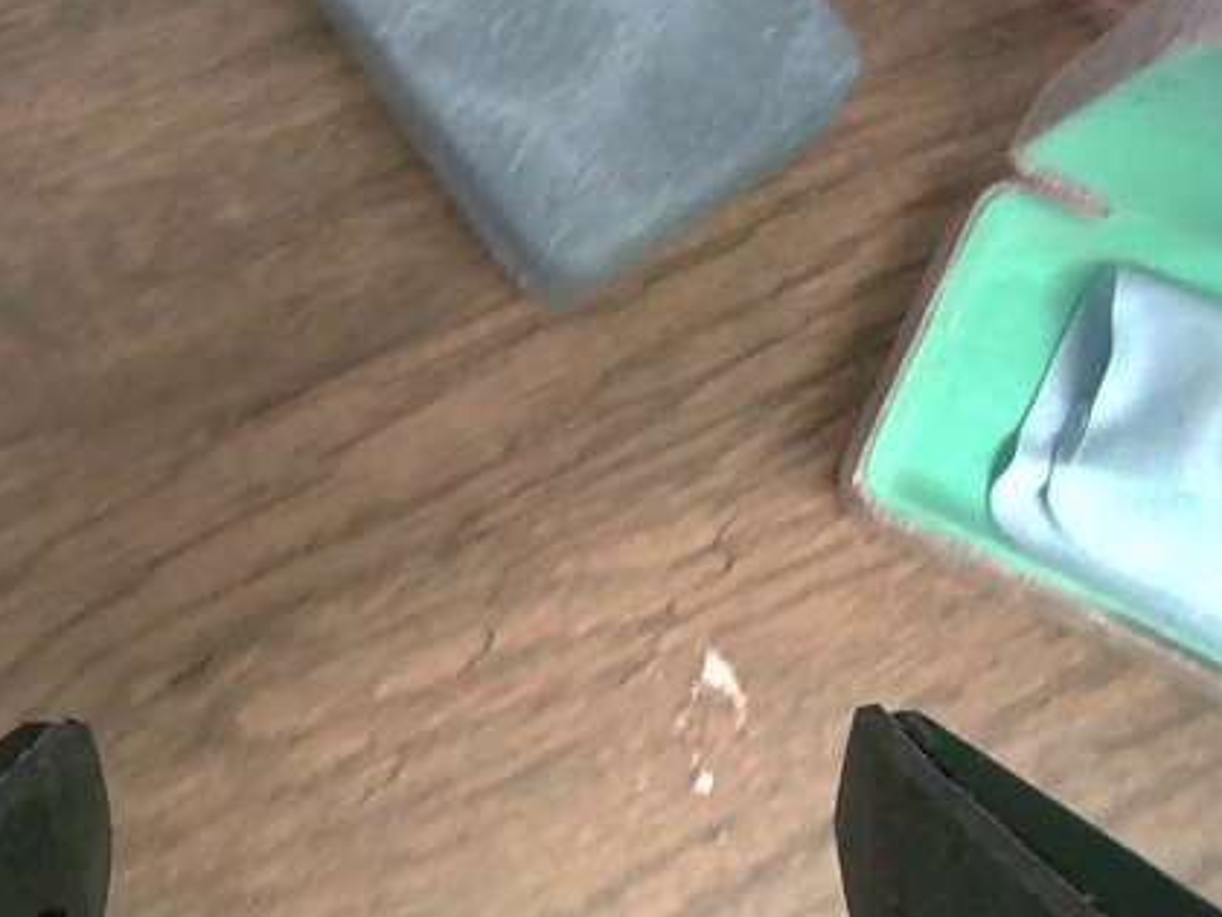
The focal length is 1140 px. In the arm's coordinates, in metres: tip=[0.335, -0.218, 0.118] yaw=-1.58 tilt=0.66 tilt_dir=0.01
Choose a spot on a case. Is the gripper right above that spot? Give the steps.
Case: at (1203, 152)
Spot straight below the gripper: (486, 703)
Error right in the image ≈ 0.108 m
Error up in the image ≈ 0.080 m
Image right, in the arm's axes = (cos(yaw), sin(yaw)) = (cos(-1.58), sin(-1.58)) = (-0.009, -1.000)
Image up, in the arm's axes = (-sin(yaw), cos(yaw)) = (1.000, -0.009)
Move = error right · image right + error up · image up = 0.108 · (-0.009, -1.000) + 0.080 · (1.000, -0.009) = (0.079, -0.109) m
Goal = tip + move = (0.335, -0.218) + (0.079, -0.109) = (0.414, -0.327) m
Length of the move = √(0.079² + (-0.109)²) = 0.135 m
Lined up (within 0.02 m)? 0.135 ≥ 0.02, so no
